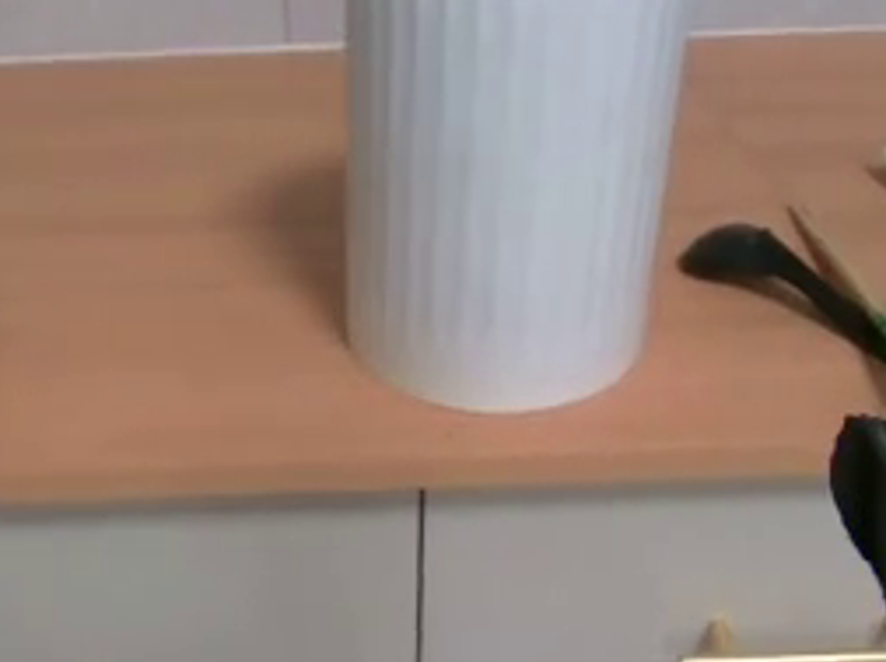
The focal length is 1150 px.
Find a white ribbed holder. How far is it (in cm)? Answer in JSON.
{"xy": [516, 54], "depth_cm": 35.9}
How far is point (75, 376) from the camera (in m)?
0.470
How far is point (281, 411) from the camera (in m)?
0.443
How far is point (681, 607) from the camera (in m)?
0.486
